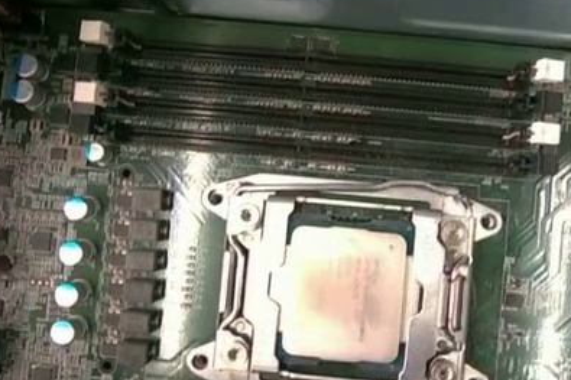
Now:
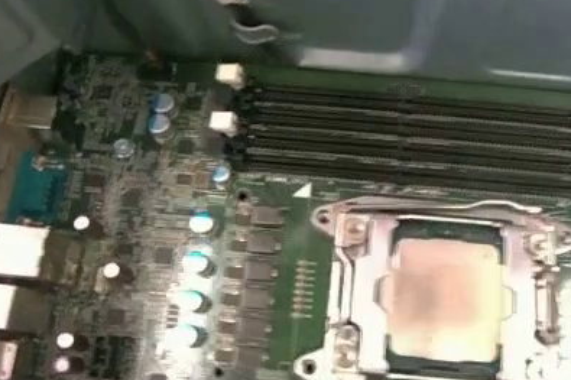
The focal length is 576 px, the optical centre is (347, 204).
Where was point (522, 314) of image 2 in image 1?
[429, 309]
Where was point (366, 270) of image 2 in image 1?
[260, 260]
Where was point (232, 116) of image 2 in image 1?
[97, 86]
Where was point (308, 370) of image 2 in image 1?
[199, 365]
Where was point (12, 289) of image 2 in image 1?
out of view
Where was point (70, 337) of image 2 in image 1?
out of view
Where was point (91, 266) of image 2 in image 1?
out of view
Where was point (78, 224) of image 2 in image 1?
out of view
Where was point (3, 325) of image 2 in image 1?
out of view
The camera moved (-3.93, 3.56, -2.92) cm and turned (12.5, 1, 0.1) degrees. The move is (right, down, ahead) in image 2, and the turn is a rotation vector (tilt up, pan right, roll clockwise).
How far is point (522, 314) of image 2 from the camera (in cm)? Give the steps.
In image 1: (429, 309)
Lens distortion: small
Corrected for the turn = (429, 309) rotated by (-12.5, -1, -0.1) degrees = (424, 446)
Shift in y = 446 - 314 = 132 px
Pixels from centre = 446 - 204 = 242 px
Depth = (focal length * move down - pixels from centre * move ahead) / shift = (576 * 3.56 - 242 * (-2.92)) / 132 = (2050.56 - (-706.64)) / 132 = 2757.2 / 132 = 20.9 cm
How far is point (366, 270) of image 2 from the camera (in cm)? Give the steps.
In image 1: (260, 260)
Lens distortion: small
Corrected for the turn = (260, 260) rotated by (-12.5, -1, -0.1) degrees = (246, 392)
Shift in y = 392 - 270 = 122 px
Pixels from centre = 392 - 204 = 188 px
Depth = (focal length * move down - pixels from centre * move ahead) / shift = (576 * 3.56 - 188 * (-2.92)) / 122 = (2050.56 - (-548.96)) / 122 = 2599.52 / 122 = 21.3 cm
